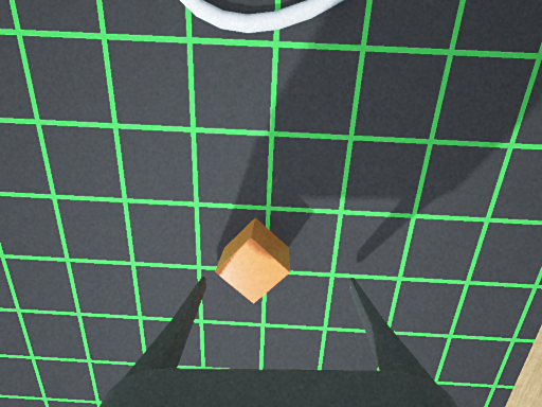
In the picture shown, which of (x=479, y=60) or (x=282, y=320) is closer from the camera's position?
(x=479, y=60)

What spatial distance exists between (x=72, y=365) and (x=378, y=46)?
0.895ft

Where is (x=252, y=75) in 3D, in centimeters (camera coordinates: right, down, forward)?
(-0.9, -6.1, 13.0)

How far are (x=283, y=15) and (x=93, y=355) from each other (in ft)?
0.77

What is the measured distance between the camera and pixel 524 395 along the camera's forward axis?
4.536 feet

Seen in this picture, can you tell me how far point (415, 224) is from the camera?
152 millimetres

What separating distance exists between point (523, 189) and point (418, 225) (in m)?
0.06

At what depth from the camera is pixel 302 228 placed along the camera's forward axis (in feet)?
0.51

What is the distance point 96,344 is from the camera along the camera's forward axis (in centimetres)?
18.6

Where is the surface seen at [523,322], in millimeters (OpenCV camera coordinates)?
(157, 74, 170)

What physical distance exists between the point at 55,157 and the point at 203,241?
0.294 feet

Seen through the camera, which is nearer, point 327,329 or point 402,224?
point 402,224

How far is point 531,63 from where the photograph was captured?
0.12m

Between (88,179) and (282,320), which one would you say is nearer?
(88,179)

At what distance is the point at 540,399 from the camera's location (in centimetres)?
138.6

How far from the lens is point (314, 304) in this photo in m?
0.17

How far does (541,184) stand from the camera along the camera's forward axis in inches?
5.62
